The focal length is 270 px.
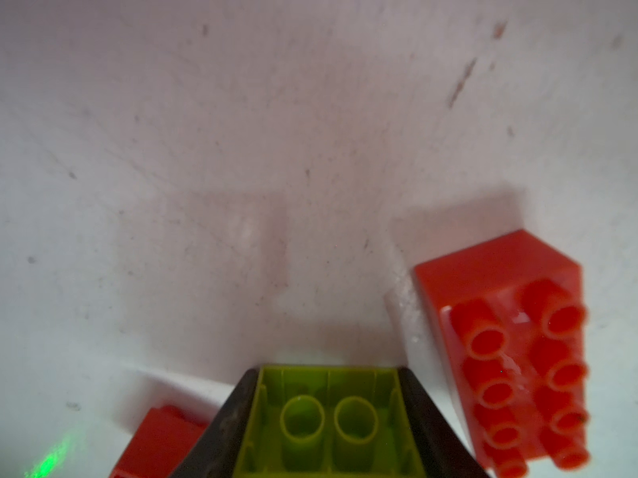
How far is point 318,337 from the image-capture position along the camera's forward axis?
0.091 meters

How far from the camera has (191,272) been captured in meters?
0.083

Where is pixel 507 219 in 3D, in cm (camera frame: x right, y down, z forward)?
(5.1, -0.5, 7.2)

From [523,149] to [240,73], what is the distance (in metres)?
0.070

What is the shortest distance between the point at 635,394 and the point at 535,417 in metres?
0.059

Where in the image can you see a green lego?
[328,430]

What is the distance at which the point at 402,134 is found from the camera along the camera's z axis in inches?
2.54

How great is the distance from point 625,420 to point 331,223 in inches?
5.33

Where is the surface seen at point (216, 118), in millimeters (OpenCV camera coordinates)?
(-25, -28, 65)

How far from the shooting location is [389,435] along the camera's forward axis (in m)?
0.069

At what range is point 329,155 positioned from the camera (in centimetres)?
6.8

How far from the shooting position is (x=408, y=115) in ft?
0.206

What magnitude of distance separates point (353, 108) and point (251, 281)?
0.178 ft

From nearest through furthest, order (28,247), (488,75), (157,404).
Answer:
(488,75) < (28,247) < (157,404)

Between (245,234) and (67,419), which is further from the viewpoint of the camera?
(67,419)

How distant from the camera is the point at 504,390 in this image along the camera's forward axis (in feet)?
0.217

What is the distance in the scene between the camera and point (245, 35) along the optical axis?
59mm

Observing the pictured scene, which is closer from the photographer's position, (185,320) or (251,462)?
(251,462)
